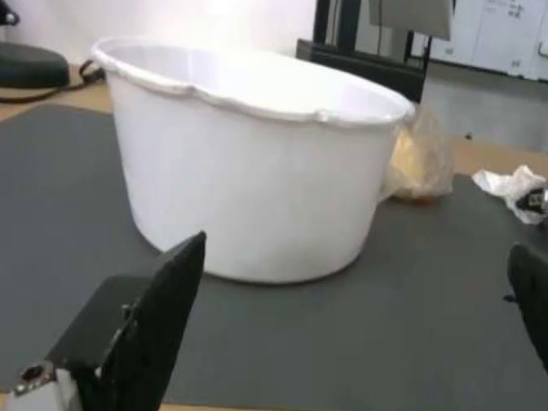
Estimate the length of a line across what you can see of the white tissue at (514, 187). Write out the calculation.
True span ≈ 4.5 cm
Opposite edges: (505, 200), (529, 170)
Apparent span = √((529 − 505)² + (200 − 170)²) = 38 px
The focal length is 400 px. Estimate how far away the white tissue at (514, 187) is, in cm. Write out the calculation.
Depth = focal length × true span ÷ apparent span = 400 × 4.5 ÷ 38 = 47.4 cm
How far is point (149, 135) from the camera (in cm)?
22.6
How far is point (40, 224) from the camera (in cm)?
26.5
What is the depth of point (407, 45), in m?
2.627
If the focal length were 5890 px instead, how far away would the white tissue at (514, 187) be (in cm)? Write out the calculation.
Depth = focal length × true span ÷ apparent span = 5890 × 4.5 ÷ 38 = 697.5 cm
